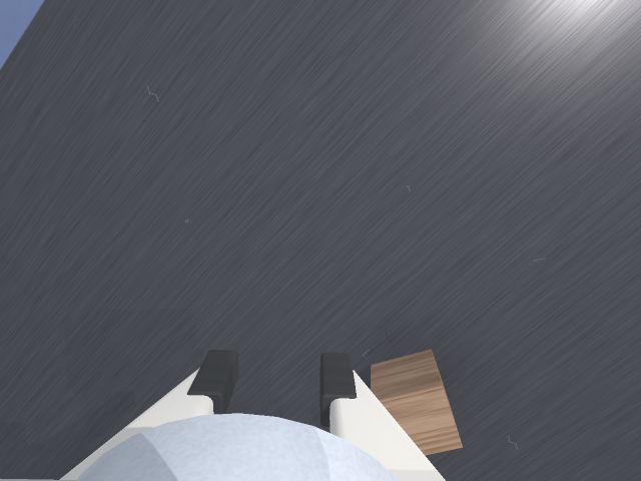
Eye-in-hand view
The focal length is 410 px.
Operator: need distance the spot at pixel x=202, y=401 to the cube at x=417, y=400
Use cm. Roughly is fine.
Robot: 11 cm
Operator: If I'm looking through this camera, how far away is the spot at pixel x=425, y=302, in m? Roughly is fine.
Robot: 0.20 m
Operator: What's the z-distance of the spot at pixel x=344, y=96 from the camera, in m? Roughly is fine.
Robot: 0.18 m
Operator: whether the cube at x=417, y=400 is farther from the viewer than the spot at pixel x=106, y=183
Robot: no
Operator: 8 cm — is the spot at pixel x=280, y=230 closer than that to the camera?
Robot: no
